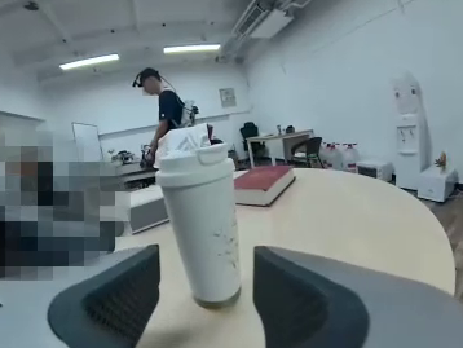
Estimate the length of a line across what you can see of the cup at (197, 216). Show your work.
True size ≈ 7.3 cm
Opposite edges: (168, 219), (235, 214)
Size in the image = √((235 - 168)² + (219 - 214)²) = 67 px
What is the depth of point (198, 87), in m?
5.249
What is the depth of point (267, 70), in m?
4.524
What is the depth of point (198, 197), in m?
0.192
